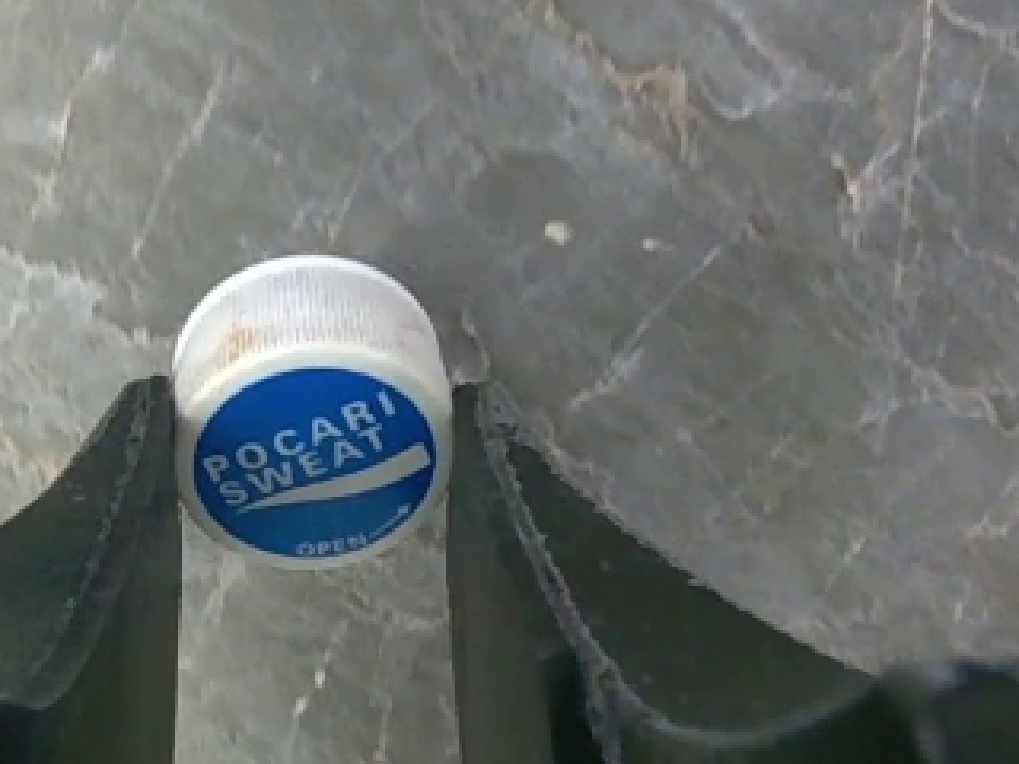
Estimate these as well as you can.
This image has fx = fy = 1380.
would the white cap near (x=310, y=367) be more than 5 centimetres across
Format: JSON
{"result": false}
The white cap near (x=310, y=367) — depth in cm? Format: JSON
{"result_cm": 12.9}
